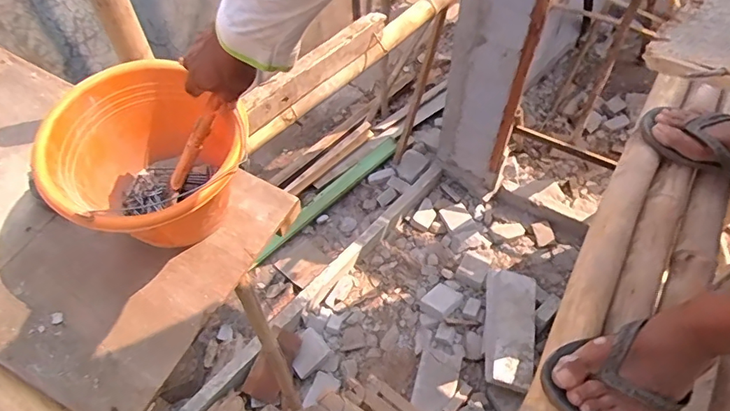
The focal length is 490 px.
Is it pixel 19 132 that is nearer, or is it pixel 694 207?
pixel 694 207

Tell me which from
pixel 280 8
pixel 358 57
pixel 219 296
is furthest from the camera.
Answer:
pixel 358 57

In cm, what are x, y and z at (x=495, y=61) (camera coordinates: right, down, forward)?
(68.2, -75.1, 257.7)

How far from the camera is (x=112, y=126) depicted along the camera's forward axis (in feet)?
2.349

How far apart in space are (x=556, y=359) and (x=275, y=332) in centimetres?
242.2

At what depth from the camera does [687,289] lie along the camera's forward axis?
0.699m

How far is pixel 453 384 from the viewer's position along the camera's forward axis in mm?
2707

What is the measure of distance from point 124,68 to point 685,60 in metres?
0.660

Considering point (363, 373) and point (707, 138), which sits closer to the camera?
point (707, 138)

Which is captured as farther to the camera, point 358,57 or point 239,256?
point 358,57

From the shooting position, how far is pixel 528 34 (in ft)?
8.021

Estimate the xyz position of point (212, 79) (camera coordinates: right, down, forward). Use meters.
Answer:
(-0.174, -0.143, 0.561)

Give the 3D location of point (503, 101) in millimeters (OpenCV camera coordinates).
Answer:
(792, -599, 2827)

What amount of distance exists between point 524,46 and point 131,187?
226.0cm

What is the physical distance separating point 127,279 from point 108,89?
26.9 centimetres

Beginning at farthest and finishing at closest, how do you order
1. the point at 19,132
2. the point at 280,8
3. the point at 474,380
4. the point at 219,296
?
the point at 474,380 → the point at 19,132 → the point at 219,296 → the point at 280,8

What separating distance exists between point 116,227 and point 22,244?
11.15 inches

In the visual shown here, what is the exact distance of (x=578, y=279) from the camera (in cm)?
68.7

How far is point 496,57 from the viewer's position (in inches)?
101.27

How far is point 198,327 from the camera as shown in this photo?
2.243 ft

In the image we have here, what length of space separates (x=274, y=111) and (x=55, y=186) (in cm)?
49.0

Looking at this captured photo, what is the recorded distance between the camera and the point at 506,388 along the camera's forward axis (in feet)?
8.432

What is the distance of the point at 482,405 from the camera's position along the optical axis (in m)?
2.650
